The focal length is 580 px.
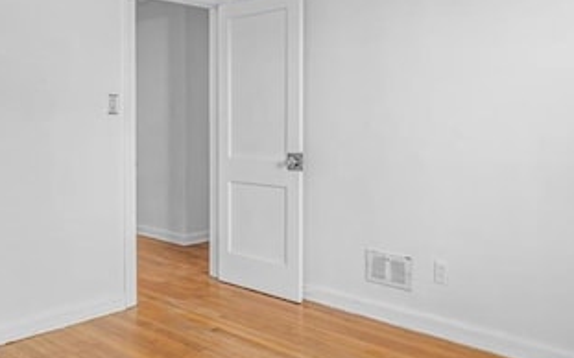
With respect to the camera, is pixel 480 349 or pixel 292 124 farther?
pixel 292 124

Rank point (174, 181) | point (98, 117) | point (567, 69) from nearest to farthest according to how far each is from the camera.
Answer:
point (567, 69) < point (98, 117) < point (174, 181)

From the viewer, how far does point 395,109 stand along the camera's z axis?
344 cm

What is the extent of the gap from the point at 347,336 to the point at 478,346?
67 centimetres

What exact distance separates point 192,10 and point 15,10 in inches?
106

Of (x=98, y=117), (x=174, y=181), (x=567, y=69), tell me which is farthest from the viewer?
(x=174, y=181)

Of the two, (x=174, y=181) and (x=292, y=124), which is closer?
(x=292, y=124)

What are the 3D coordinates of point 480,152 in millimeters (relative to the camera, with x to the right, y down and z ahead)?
(1014, -152, 3143)

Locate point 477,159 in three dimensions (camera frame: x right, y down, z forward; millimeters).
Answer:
(999, -113, 3161)

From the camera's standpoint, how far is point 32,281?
128 inches

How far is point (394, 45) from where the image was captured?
341 cm

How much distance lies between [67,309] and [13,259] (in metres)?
0.47

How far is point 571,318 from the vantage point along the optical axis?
2912 millimetres

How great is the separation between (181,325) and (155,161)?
9.01 ft

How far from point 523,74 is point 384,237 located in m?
1.22

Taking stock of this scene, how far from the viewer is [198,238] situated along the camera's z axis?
5823 millimetres

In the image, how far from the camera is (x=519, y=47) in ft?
9.66

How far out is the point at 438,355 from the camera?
10.2 feet

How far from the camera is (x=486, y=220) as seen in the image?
10.4ft

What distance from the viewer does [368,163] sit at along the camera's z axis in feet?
11.8

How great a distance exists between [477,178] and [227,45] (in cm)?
199

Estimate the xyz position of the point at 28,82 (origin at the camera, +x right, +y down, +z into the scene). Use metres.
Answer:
(-1.46, -0.55, 3.12)

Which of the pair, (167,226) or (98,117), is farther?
(167,226)
